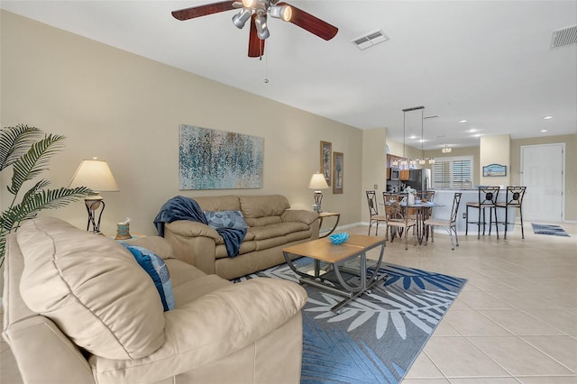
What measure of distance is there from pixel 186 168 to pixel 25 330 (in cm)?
323

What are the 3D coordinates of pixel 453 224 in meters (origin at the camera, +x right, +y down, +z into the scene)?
(2.89, 0.57, 4.77)

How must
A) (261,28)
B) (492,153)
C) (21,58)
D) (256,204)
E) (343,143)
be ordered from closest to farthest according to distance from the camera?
(261,28)
(21,58)
(256,204)
(343,143)
(492,153)

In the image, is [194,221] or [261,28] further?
[194,221]

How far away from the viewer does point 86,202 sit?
2.64m

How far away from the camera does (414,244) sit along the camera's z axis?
5.00 m

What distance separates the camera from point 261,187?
4.76m

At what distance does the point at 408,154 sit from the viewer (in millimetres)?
10609

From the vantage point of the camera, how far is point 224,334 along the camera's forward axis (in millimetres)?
966

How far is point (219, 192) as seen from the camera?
4.18m

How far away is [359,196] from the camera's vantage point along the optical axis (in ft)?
24.2

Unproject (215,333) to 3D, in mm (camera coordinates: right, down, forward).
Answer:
(-253, 494, 951)

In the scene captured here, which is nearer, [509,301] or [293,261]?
[509,301]

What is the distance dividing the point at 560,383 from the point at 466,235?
193 inches

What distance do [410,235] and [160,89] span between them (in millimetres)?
5426

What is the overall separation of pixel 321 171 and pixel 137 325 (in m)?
5.48

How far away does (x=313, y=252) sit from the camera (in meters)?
2.56

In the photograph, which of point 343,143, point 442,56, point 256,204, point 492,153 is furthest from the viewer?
point 492,153

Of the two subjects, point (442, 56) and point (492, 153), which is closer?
point (442, 56)

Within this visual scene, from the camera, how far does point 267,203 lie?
4371mm

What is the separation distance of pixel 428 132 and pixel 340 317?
279 inches

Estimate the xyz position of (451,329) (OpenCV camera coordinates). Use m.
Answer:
(1.27, 1.07, 2.13)

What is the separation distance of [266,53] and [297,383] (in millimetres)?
3214
